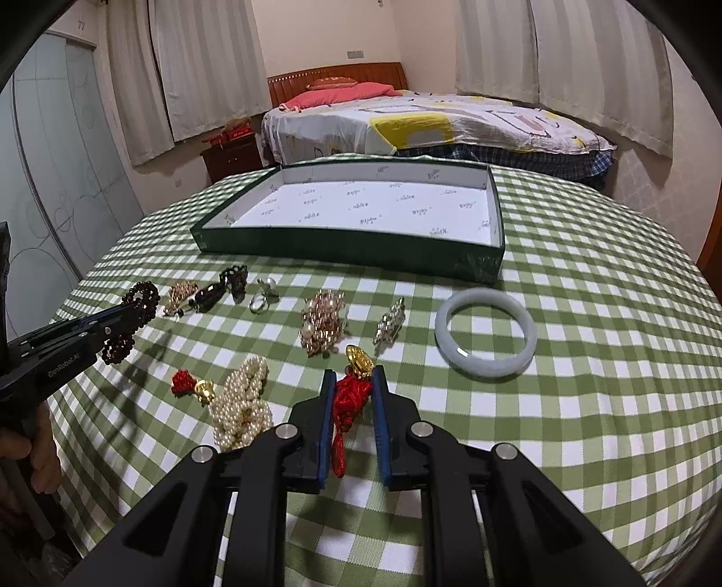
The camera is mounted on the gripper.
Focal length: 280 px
(1) How far away does the red knotted charm near (345, 402) sit from the point where this was shot? Use meters. A rough figure will do. Digits only.
Solution: 0.11
(2) How far away does the spot at pixel (247, 341) sit from the point where this was shot? Use meters. A rough figure will do. Digits only.
Solution: 0.19
(3) How far away does the beads near (150, 304) sit from the point where this was shot? Use meters. A rough figure will do. Digits only.
Solution: 0.18
(4) How far away does the pearl-and-gold brooch near (322, 325) sit from the point where this was shot? Use meters. A rough figure will do. Digits only.
Solution: 0.17
(5) How far away does the small crystal brooch near (391, 323) sit from the point where this was shot? Use meters. A rough figure will do. Digits only.
Solution: 0.17
(6) How far away does the spot at pixel (330, 330) sit from the point where this was shot? Use meters. A rough figure will do. Digits only.
Solution: 0.17
(7) Which sits further from the lens, the spot at pixel (498, 109) or the spot at pixel (423, 460)?
Solution: spot at pixel (498, 109)
(8) So how far away from us is the spot at pixel (539, 221) in this picture? Use meters. A rough figure will do. Digits only.
Solution: 0.25
